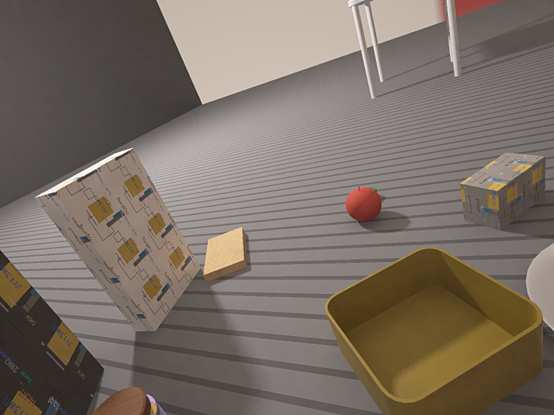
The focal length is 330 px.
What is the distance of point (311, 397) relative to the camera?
0.410 m

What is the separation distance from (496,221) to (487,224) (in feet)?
0.064

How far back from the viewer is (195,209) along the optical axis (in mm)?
1148

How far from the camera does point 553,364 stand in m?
0.350

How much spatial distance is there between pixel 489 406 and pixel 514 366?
5.1 cm

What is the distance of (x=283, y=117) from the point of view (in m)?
2.067

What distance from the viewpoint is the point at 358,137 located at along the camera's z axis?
1.216 m

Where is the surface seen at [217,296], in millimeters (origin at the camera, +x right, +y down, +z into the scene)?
(-121, 181, 662)

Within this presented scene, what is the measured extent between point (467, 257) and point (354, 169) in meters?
0.498

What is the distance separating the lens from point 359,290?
45.3 centimetres

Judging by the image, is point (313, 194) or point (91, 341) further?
point (313, 194)

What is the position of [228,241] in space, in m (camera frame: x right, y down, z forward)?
(-0.122, 0.084, 0.812)

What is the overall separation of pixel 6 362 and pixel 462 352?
573 millimetres

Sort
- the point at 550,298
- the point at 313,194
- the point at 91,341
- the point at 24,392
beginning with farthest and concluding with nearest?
1. the point at 313,194
2. the point at 91,341
3. the point at 24,392
4. the point at 550,298

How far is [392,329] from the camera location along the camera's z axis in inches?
17.75

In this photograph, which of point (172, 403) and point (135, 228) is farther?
point (135, 228)

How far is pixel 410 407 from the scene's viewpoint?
0.298 m
